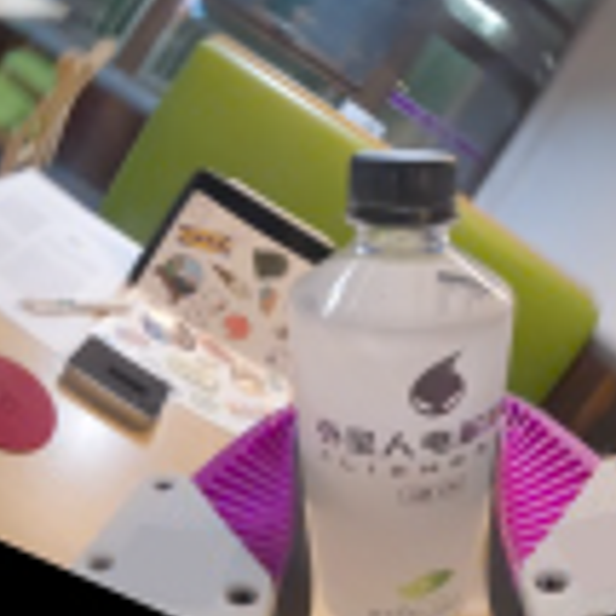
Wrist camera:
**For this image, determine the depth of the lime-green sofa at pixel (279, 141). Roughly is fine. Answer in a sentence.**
From where the picture was taken, the lime-green sofa at pixel (279, 141) is about 43 inches away.

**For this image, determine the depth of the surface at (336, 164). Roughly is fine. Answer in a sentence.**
From where the picture was taken, the surface at (336, 164) is about 44 inches away.

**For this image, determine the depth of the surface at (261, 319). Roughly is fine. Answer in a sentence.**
From where the picture was taken, the surface at (261, 319) is about 24 inches away.

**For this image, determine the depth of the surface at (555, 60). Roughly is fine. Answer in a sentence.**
From where the picture was taken, the surface at (555, 60) is about 107 inches away.

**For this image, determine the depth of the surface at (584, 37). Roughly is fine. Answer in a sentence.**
From where the picture was taken, the surface at (584, 37) is about 104 inches away.

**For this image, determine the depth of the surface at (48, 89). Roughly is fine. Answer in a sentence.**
From where the picture was taken, the surface at (48, 89) is about 80 inches away.

